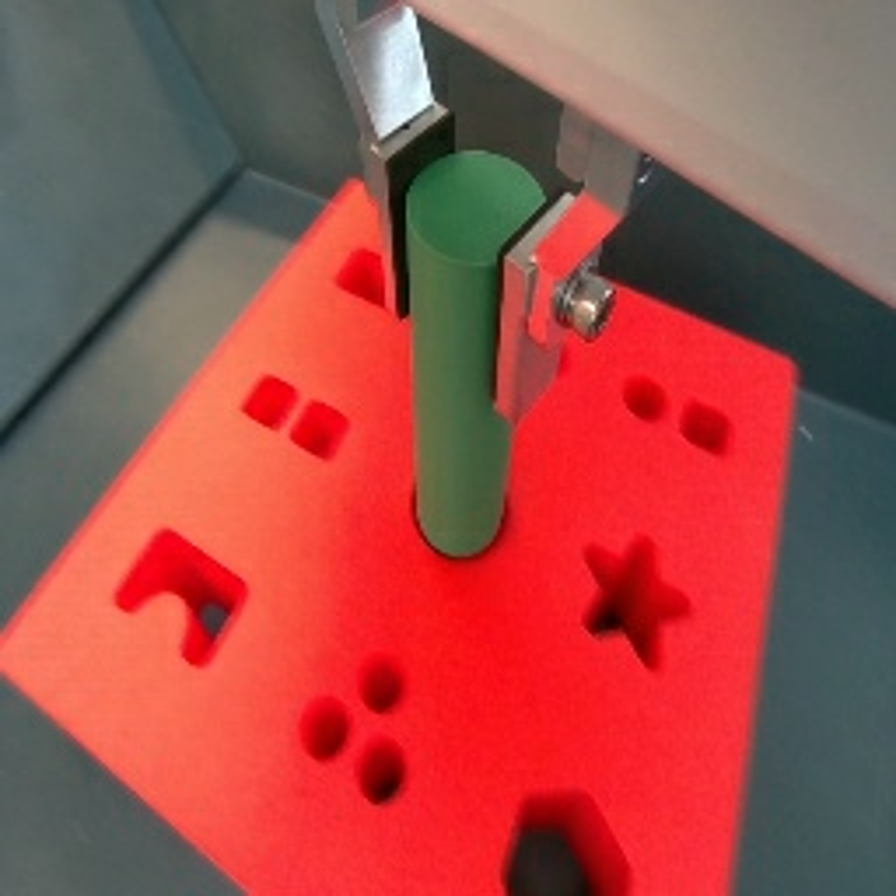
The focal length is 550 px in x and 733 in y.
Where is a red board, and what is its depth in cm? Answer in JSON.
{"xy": [372, 712], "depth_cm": 17.0}
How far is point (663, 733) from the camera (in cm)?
16.7
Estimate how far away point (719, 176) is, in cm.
6.9
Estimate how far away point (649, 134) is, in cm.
7.2
